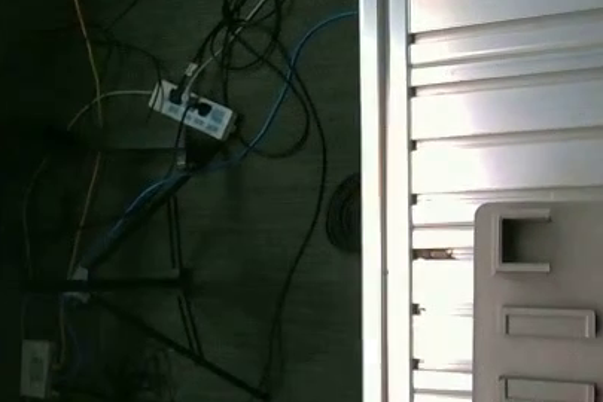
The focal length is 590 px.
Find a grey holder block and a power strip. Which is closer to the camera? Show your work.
Grey holder block: at (511, 225), depth ≈ 31.4 cm
Power strip: at (207, 116), depth ≈ 141.1 cm
Depths: 31.4 < 141.1
Closer: grey holder block
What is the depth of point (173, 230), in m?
1.44
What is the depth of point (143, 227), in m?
1.47
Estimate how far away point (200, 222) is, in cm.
140.7
